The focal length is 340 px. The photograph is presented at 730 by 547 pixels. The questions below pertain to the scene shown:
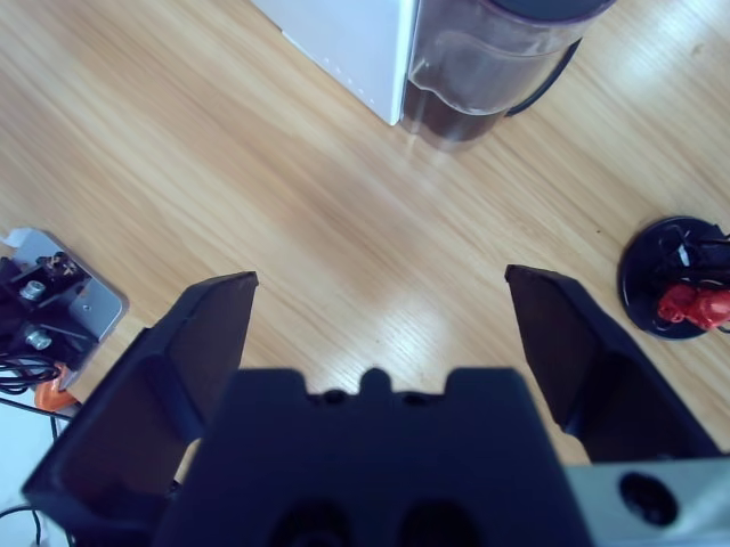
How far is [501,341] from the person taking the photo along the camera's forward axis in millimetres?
309

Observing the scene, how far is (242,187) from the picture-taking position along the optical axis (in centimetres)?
30.0

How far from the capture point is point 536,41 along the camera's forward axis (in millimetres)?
141

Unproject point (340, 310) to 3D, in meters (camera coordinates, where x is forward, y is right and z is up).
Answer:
(0.307, -0.031, -0.019)

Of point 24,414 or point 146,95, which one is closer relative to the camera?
point 146,95

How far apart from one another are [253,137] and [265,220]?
0.07 metres

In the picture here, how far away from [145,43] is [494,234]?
0.35 meters

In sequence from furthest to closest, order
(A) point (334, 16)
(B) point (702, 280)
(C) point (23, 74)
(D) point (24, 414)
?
(D) point (24, 414) → (C) point (23, 74) → (B) point (702, 280) → (A) point (334, 16)

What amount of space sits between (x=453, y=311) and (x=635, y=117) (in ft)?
0.77

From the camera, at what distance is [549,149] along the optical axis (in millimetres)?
297

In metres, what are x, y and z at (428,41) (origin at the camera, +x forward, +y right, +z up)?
(0.174, 0.028, 0.128)

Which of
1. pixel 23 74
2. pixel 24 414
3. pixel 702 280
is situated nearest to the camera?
pixel 702 280

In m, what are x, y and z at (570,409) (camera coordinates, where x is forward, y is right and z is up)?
(0.087, 0.051, -0.031)

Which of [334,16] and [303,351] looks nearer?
[334,16]

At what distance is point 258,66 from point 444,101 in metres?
0.18

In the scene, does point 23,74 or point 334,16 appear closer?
point 334,16

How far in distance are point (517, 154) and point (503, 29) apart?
0.18 m

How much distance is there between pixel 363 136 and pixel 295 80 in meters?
0.07

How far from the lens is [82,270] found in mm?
293

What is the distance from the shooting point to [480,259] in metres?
0.30

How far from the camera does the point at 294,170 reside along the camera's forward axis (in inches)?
11.75

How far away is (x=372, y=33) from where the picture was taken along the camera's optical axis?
188mm

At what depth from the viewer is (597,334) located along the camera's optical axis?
0.08 metres
